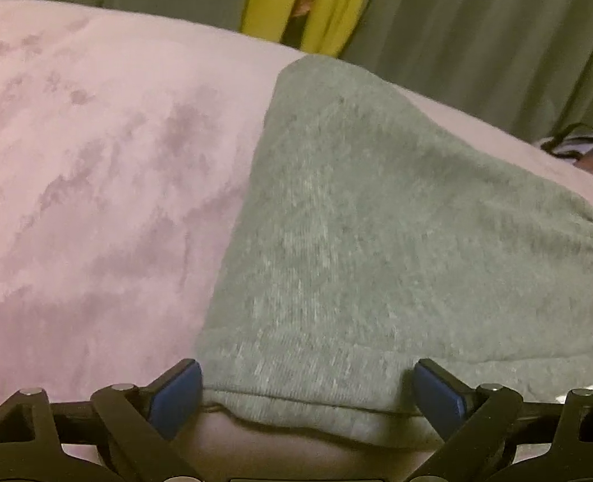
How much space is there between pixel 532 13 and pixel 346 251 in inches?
45.35

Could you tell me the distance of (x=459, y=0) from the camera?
3.054ft

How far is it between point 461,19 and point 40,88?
1066 millimetres

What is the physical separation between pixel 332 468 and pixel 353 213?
13.0 centimetres

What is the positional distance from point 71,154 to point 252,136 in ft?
0.443

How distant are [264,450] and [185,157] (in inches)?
7.55

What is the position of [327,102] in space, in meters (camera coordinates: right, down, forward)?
(0.020, -0.090, 0.262)

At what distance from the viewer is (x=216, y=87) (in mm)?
344

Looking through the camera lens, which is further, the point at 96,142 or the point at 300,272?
the point at 96,142

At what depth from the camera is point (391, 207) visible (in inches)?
9.64

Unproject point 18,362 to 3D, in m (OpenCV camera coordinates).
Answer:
(-0.132, 0.055, 0.160)

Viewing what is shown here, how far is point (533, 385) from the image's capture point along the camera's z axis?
181mm

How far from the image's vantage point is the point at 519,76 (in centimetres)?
106.4

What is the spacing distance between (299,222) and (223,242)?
2.38 inches

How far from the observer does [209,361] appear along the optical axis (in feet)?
0.545

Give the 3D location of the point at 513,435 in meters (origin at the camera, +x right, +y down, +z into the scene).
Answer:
(0.049, 0.043, 0.078)

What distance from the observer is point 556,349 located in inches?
8.15

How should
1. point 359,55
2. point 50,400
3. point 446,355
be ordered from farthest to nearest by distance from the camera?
point 359,55, point 446,355, point 50,400

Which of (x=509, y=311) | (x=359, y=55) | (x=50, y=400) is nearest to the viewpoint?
(x=50, y=400)

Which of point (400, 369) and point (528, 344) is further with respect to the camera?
point (528, 344)

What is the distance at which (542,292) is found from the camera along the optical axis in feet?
0.786

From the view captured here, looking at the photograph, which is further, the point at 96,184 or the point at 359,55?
the point at 359,55

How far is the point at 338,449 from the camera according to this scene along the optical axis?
18.6 centimetres
